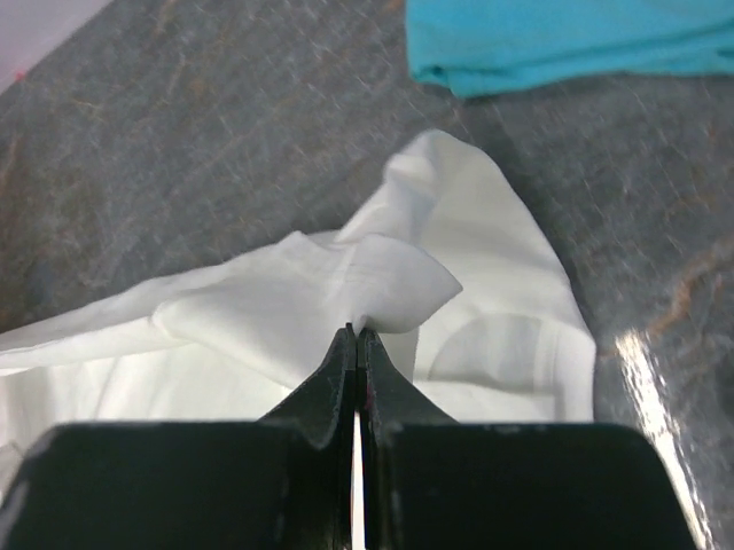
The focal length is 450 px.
pixel 96,97 depth value ... 45.6 cm
real distance pixel 671,378 to pixel 474,140 ... 17.5 cm
pixel 474,140 depth ... 28.3 cm
farther one between pixel 592,196 and pixel 71,220 ... pixel 71,220
direct distance pixel 446,214–pixel 71,220 ... 41.1 cm
distance from pixel 96,97 to pixel 592,196 ... 47.4 cm
